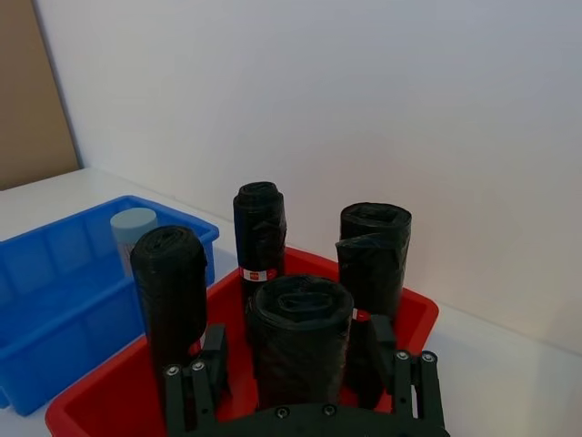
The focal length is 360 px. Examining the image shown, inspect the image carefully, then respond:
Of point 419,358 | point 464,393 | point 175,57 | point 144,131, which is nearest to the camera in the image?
point 419,358

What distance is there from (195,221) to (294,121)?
169 millimetres

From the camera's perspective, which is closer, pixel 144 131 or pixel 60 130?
pixel 144 131

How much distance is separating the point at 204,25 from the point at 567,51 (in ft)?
1.261

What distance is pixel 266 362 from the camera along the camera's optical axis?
165 mm

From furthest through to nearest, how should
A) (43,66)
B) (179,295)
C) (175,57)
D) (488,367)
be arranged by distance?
1. (43,66)
2. (175,57)
3. (488,367)
4. (179,295)

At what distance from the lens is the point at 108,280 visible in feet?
1.432

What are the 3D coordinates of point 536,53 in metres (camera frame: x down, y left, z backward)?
(-0.128, -0.191, -0.275)

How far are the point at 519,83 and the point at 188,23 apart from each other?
0.390 meters

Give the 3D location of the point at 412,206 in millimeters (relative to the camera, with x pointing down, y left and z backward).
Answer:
(-14, -133, -386)

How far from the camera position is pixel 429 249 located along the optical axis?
1.295 ft

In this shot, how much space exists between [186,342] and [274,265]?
0.098 m

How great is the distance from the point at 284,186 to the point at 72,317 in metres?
0.286

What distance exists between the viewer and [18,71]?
0.644 m

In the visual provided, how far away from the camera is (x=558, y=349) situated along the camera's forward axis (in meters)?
0.345

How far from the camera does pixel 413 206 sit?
38.5 centimetres

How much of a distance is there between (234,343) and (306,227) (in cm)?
19.7

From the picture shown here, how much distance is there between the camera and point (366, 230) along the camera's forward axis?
228 millimetres

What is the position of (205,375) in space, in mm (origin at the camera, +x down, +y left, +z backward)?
(61, 33, -139)

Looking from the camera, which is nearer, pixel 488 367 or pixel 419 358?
pixel 419 358

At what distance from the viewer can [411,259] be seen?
0.414 metres

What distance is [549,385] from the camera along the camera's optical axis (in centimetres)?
30.9

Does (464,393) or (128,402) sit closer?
(128,402)
